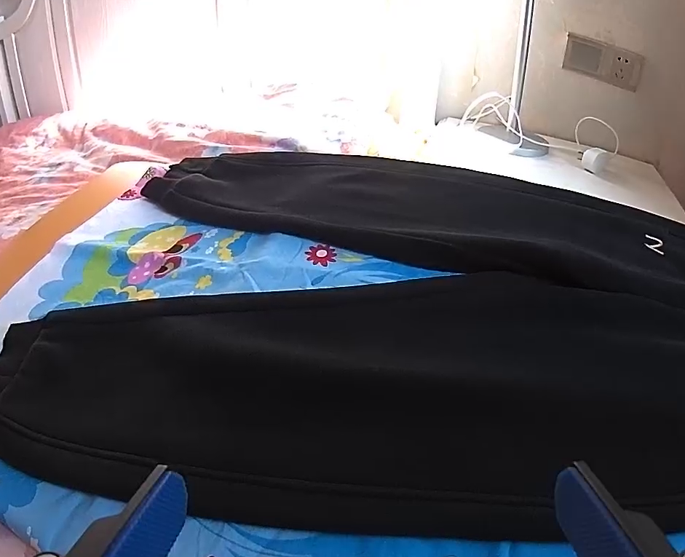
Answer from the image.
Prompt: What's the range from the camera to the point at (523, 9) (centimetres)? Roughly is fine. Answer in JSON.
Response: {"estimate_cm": 70}

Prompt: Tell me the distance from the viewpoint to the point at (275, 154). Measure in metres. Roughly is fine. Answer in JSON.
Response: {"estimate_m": 0.66}

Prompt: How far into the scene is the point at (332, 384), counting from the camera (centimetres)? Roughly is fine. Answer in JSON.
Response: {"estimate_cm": 30}

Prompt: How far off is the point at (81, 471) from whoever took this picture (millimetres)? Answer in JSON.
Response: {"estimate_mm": 259}

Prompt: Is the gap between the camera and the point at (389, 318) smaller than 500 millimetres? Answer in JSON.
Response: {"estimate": true}

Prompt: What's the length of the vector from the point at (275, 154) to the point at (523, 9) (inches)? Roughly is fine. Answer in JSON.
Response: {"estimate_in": 21}

